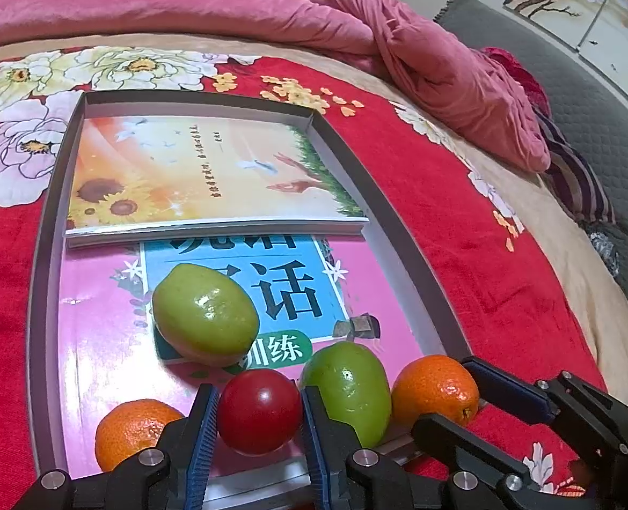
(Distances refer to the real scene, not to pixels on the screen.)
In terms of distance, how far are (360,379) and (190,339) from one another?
0.07 metres

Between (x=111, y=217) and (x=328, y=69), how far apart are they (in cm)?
54.1

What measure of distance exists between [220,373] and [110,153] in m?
0.17

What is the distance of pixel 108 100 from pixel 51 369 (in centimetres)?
22.8

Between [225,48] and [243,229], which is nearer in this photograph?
[243,229]

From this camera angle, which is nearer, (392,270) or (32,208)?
(32,208)

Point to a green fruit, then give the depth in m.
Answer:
[206,313], 0.126 m

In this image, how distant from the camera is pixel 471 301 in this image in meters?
0.27

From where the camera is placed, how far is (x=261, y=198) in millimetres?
220

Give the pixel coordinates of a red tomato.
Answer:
(260, 410)

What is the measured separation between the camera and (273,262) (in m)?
0.20

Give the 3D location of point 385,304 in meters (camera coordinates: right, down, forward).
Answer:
(0.049, 0.032, 0.222)

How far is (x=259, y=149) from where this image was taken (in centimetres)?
26.6

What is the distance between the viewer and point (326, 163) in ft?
0.96

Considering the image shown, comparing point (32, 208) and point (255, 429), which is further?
point (32, 208)

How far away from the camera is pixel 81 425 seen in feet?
0.33

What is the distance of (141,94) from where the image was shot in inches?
9.23

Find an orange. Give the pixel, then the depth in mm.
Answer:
(132, 429), 87 mm

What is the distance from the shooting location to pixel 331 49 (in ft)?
2.14

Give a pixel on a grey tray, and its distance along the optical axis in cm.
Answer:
[46,242], 12.3 cm

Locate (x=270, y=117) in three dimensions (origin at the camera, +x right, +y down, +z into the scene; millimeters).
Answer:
(-38, -136, 303)
